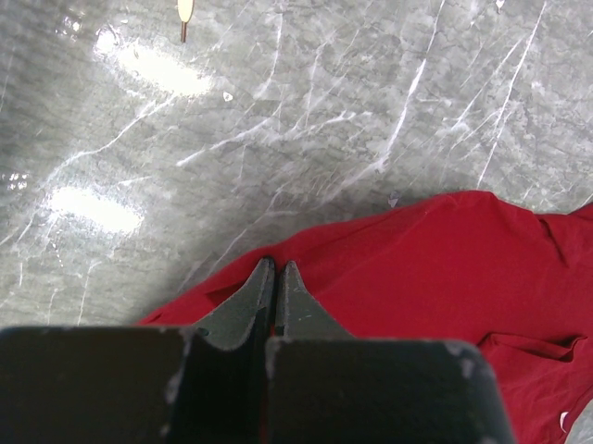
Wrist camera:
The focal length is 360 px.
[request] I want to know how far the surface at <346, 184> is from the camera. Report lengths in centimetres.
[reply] 32.8 cm
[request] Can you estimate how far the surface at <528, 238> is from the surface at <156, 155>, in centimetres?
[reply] 37.1 cm
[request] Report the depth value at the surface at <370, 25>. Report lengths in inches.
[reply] 11.5 in
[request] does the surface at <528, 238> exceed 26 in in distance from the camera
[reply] no
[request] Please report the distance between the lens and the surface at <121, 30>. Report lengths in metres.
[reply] 0.252 m
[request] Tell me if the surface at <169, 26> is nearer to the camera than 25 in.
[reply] yes
